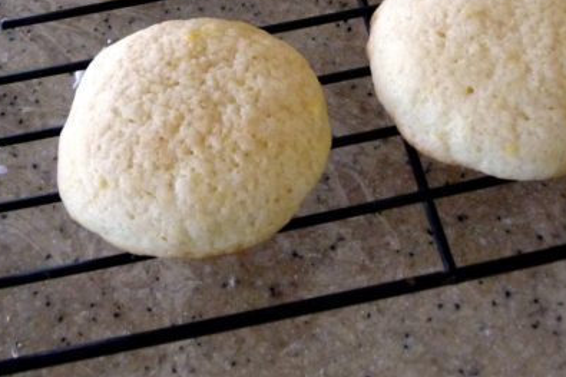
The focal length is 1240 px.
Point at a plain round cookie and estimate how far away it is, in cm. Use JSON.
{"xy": [192, 139], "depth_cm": 28.2}
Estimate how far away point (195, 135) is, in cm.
28.2
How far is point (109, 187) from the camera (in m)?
0.280
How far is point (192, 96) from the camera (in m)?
0.289
